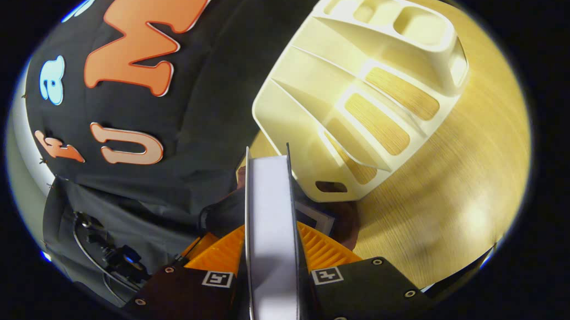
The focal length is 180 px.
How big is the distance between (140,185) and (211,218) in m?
0.621

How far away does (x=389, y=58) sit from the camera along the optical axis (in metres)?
0.228

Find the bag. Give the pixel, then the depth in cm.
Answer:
(346, 224), 26.3 cm

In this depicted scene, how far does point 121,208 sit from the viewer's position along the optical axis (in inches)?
21.81

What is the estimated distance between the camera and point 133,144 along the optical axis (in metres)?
0.446

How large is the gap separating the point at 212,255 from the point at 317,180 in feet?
0.680

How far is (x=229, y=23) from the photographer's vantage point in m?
0.291

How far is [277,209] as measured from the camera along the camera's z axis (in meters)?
0.127

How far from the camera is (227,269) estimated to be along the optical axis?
0.078m

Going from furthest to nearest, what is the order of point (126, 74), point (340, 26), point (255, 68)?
1. point (255, 68)
2. point (126, 74)
3. point (340, 26)

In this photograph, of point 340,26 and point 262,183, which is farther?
point 340,26

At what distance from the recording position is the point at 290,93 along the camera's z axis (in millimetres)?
318

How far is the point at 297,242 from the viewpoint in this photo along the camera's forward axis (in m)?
0.110

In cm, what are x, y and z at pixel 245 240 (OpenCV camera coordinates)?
(-2.6, 6.4, 11.0)

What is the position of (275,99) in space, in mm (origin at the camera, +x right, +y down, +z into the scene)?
(-17, -130, 317)

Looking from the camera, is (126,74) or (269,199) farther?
(126,74)

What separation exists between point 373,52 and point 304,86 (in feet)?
0.542

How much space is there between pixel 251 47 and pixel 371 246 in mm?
584
